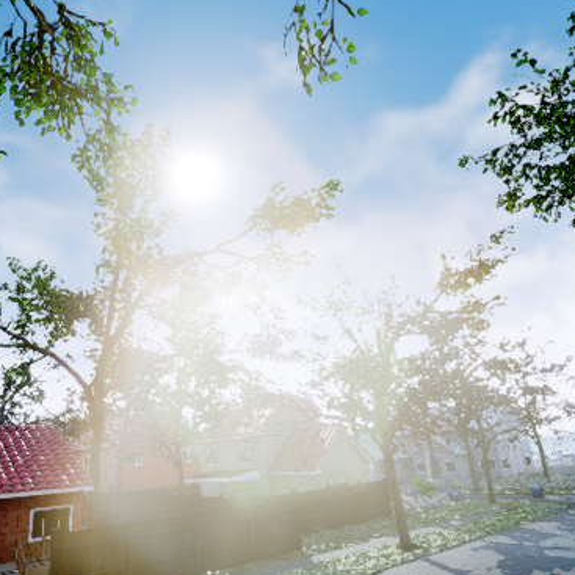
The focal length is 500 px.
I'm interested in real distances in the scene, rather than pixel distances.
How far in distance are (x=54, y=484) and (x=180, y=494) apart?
1336cm

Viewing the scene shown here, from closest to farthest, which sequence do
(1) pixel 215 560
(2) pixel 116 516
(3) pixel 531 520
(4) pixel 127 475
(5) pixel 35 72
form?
1. (5) pixel 35 72
2. (1) pixel 215 560
3. (3) pixel 531 520
4. (2) pixel 116 516
5. (4) pixel 127 475

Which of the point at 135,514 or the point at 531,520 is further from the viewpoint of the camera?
the point at 135,514

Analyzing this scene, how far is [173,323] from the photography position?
119 ft

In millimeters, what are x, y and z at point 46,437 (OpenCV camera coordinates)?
(-13479, 8363, 26531)

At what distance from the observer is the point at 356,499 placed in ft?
109

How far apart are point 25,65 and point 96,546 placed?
1641 cm

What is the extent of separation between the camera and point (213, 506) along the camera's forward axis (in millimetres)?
29553

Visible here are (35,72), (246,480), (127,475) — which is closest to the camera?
(35,72)

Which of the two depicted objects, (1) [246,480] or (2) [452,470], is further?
(2) [452,470]

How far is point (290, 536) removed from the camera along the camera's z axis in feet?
80.2

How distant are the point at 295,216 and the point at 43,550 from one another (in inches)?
873

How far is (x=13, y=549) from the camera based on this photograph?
69.0 feet

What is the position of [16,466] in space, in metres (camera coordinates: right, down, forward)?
(-13.20, 8.66, 23.01)

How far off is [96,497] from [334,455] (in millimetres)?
17556

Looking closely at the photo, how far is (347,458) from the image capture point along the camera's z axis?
130 feet

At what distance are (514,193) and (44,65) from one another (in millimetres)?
31834

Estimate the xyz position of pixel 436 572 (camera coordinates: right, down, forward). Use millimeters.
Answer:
(5693, 11201, 20077)

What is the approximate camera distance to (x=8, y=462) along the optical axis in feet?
75.2

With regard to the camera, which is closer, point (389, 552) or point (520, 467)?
point (389, 552)

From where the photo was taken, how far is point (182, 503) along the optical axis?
31721 mm

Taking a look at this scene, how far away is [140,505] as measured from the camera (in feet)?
115

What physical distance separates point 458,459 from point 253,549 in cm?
4782
